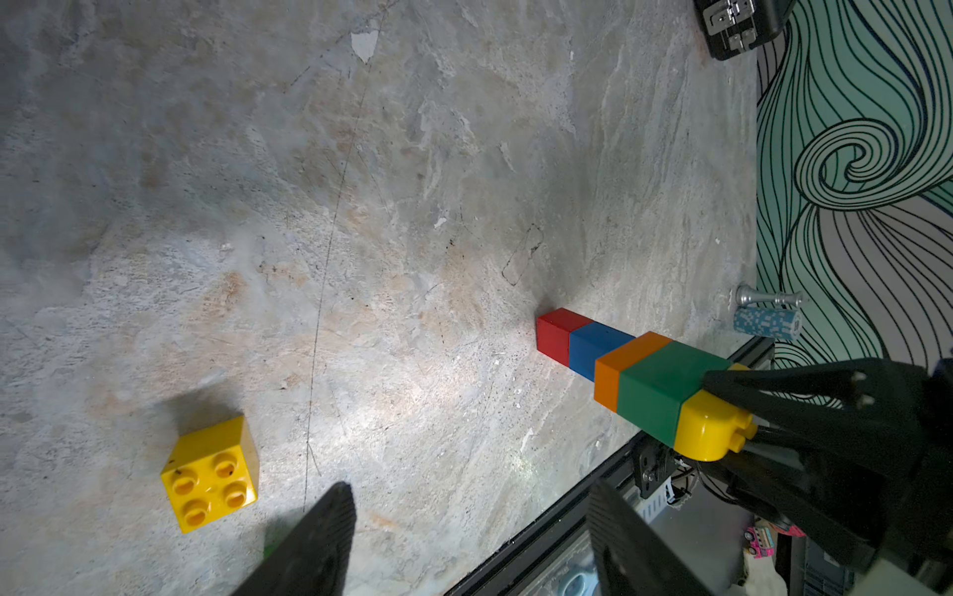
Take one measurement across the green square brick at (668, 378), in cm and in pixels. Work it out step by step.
Real size ≈ 6.5 cm
Opposite edges: (636, 425), (691, 346)
Apparent size = √((691 − 636)² + (425 − 346)²) = 96 px
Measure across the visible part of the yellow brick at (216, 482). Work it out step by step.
Real size ≈ 4.6 cm
Opposite edges: (197, 432), (228, 513)
Apparent size = √((228 − 197)² + (513 − 432)²) = 87 px
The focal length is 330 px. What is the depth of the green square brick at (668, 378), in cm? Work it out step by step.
Depth = focal length × real size ÷ apparent size = 330 × 6.5 ÷ 96 = 22.3 cm
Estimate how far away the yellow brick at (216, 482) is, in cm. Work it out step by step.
Depth = focal length × real size ÷ apparent size = 330 × 4.6 ÷ 87 = 17.4 cm
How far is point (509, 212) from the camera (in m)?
0.282
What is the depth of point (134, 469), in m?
0.178
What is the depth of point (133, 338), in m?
0.173
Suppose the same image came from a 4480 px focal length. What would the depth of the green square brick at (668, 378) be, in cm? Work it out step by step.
Depth = focal length × real size ÷ apparent size = 4480 × 6.5 ÷ 96 = 303.3 cm
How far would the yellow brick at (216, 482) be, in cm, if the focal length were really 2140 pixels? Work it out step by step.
Depth = focal length × real size ÷ apparent size = 2140 × 4.6 ÷ 87 = 113.1 cm
